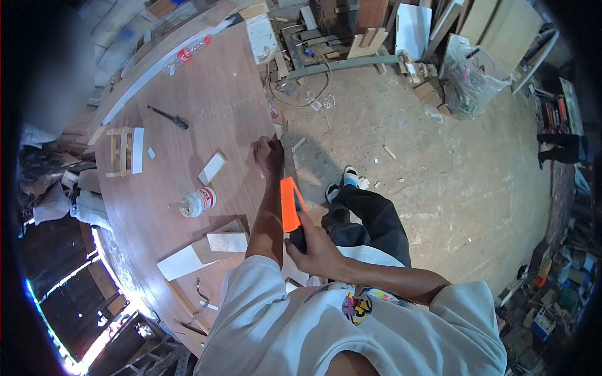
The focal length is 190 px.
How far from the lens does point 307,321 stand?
0.223 m

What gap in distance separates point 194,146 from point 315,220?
3.248 ft

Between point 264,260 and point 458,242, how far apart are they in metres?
1.937

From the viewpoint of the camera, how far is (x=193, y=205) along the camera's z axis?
0.495 metres

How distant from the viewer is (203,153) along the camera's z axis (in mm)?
590

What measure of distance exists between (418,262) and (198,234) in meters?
1.723

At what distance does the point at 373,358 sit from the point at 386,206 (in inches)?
27.30

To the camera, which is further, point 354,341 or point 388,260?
point 388,260

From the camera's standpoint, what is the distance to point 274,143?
555 millimetres

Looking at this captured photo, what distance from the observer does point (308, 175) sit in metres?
1.347

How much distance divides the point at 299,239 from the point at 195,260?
1.884 ft

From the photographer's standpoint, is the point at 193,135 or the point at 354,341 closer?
the point at 354,341

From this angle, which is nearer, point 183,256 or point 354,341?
point 354,341

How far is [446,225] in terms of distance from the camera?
1406 mm

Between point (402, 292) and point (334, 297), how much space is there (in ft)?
0.453

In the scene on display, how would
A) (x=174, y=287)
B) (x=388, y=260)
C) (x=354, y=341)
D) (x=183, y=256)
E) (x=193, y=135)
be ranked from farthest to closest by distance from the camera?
(x=174, y=287) → (x=183, y=256) → (x=193, y=135) → (x=388, y=260) → (x=354, y=341)

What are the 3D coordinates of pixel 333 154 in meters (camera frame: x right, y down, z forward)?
(0.155, -0.278, 1.323)

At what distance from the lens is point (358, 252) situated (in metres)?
0.494

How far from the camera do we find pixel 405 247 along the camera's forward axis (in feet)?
1.934

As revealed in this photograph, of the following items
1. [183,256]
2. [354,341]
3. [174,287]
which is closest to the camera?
[354,341]

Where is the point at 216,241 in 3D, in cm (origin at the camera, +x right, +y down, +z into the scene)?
(-32.2, 16.0, 58.9)

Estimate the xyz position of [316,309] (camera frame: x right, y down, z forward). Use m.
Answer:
(0.008, 0.172, 0.251)

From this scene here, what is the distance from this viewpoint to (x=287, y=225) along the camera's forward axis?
296 mm
